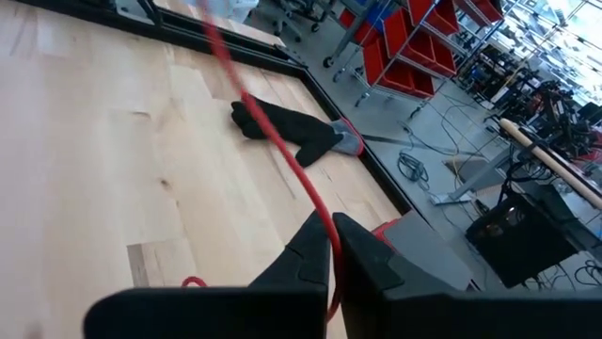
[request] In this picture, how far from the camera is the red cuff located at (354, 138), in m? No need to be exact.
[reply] 0.49m
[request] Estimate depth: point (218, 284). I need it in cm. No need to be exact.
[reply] 23cm
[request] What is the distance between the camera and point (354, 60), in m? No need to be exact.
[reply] 3.39m
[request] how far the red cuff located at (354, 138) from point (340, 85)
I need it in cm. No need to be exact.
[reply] 283cm
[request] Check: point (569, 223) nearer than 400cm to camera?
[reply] Yes
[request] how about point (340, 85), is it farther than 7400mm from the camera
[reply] No
